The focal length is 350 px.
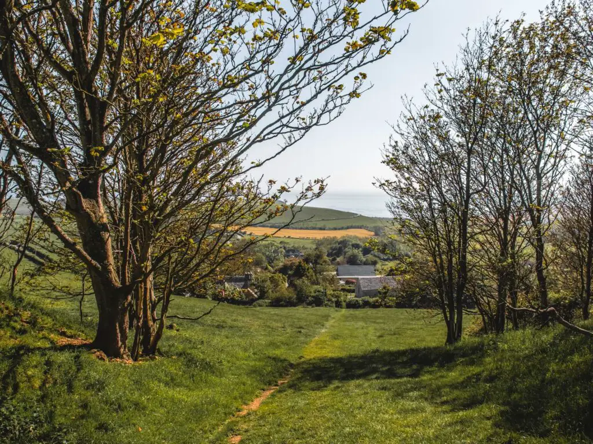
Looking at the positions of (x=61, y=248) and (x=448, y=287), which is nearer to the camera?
(x=61, y=248)

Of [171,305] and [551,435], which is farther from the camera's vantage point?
[171,305]

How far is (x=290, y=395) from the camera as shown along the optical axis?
12.3 m

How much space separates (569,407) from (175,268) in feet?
31.7

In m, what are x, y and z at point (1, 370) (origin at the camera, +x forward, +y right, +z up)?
(7.14, -5.98, -3.02)

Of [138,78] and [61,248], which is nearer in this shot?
[138,78]

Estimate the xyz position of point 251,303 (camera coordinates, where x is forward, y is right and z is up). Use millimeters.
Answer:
(62062, -8013, -14342)

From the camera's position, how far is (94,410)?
25.5ft

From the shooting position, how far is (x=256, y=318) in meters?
36.2

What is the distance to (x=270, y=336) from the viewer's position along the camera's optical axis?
2542 centimetres

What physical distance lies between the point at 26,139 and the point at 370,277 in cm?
7540

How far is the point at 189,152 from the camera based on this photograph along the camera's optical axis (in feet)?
39.2

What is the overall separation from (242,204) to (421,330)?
29.3m

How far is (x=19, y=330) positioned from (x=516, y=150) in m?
20.0

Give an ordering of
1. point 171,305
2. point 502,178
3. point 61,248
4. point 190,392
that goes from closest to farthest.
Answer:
point 190,392 → point 61,248 → point 502,178 → point 171,305

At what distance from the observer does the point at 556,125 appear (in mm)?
15984

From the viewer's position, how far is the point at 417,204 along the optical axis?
17.1 meters

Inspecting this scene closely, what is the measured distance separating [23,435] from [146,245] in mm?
4309

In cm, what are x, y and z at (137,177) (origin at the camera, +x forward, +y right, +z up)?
(838, -378, 105)

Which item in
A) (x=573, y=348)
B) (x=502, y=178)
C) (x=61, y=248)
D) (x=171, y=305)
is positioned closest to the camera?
(x=573, y=348)

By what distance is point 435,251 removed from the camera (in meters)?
17.3

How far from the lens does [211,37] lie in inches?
374

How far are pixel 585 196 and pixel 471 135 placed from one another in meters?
8.13
